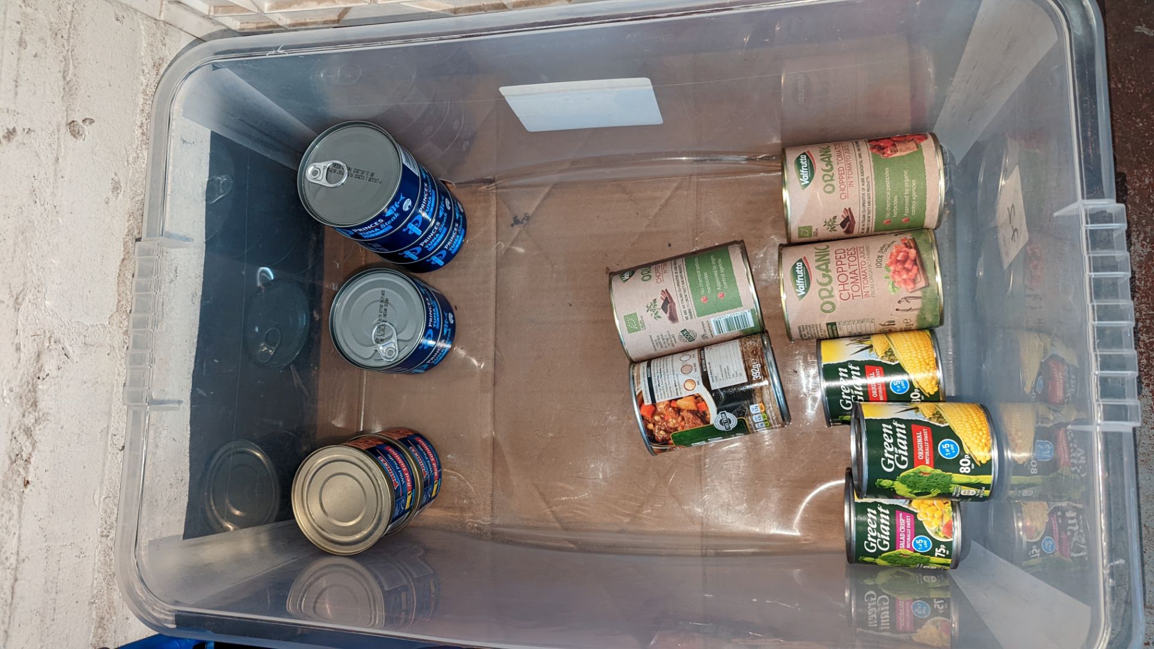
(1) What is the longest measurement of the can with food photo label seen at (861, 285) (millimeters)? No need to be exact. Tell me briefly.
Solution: Approximately 104 mm.
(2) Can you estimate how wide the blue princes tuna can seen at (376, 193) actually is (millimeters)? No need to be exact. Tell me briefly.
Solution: Around 68 mm, I'd say.
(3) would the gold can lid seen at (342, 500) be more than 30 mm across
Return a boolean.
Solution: True
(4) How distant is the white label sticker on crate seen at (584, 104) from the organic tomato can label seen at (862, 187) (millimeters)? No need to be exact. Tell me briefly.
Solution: Somewhere around 191 mm.
